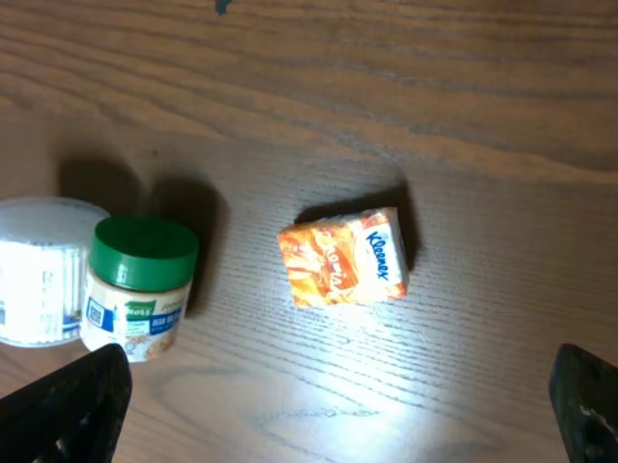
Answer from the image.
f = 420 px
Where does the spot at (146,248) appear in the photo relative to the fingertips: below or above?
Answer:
Above
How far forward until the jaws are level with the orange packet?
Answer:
Around 14.7 centimetres
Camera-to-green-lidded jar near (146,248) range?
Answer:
Around 26.0 centimetres
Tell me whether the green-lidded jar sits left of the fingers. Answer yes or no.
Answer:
Yes
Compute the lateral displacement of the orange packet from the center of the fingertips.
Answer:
0.4 centimetres right
